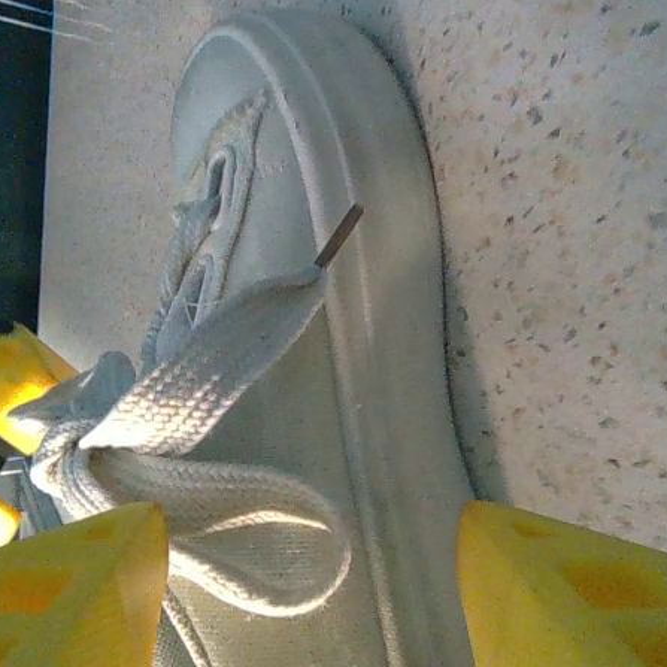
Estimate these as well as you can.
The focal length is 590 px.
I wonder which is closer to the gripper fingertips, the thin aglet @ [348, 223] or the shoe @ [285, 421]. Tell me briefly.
The shoe.
